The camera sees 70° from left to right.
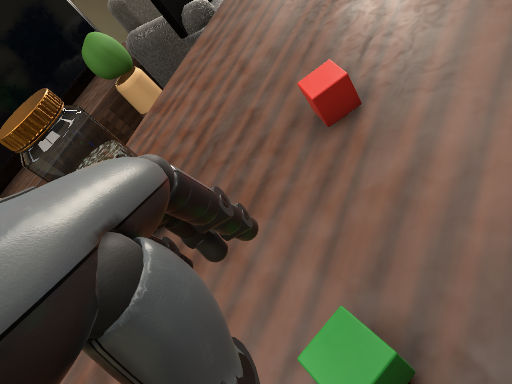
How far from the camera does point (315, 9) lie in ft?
2.165

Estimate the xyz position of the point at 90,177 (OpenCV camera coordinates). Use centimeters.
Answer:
(-4.4, -0.4, 9.7)

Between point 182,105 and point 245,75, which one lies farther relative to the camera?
point 182,105

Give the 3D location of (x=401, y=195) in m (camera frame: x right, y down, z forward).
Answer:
(0.138, 0.003, 0.345)

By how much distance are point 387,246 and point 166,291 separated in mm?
277

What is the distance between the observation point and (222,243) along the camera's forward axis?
0.215 meters

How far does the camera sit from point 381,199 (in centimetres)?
35.5

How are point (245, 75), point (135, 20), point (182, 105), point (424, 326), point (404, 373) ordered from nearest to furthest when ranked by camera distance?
point (404, 373) → point (424, 326) → point (245, 75) → point (182, 105) → point (135, 20)

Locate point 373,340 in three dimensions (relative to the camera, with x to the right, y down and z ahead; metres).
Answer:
(0.076, 0.097, 0.237)

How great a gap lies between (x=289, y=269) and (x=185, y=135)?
0.374 metres

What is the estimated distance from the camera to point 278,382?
1.006ft

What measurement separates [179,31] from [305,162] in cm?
157.2

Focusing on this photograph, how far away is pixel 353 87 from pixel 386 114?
0.050 metres

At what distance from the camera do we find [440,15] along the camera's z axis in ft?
1.522

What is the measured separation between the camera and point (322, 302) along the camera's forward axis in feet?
1.071

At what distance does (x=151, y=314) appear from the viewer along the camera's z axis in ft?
0.266

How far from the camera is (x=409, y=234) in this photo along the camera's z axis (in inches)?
12.56

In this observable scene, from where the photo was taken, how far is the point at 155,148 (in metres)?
0.689

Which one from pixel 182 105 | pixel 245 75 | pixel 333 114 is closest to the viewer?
pixel 333 114

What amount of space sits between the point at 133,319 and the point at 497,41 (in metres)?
0.461

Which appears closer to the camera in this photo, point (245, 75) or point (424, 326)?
point (424, 326)

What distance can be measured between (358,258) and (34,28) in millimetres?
2308

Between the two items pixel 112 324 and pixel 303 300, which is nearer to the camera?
pixel 112 324
